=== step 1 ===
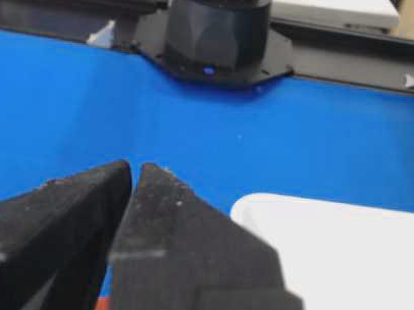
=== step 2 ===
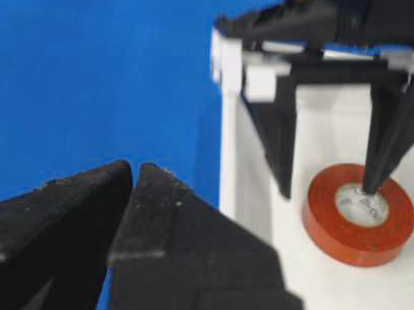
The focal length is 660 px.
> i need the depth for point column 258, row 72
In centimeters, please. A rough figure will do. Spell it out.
Thirty-three centimetres
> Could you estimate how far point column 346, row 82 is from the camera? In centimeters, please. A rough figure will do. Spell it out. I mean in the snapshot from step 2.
Thirty-five centimetres
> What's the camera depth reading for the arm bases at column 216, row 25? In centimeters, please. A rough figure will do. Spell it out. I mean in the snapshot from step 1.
Seventy-five centimetres
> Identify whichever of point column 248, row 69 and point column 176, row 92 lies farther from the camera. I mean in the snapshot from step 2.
Point column 176, row 92
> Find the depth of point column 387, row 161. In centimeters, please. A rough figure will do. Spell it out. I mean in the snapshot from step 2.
Thirty-six centimetres
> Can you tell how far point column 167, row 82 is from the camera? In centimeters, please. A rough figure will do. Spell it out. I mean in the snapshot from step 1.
Seventy-seven centimetres
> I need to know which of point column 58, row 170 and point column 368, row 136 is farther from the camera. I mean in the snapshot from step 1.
Point column 368, row 136
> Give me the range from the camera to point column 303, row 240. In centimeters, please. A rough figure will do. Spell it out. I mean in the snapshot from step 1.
Fifty-three centimetres
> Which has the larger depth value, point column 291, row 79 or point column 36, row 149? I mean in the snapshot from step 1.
Point column 291, row 79
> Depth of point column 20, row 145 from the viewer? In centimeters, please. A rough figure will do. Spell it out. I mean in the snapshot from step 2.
Forty-five centimetres
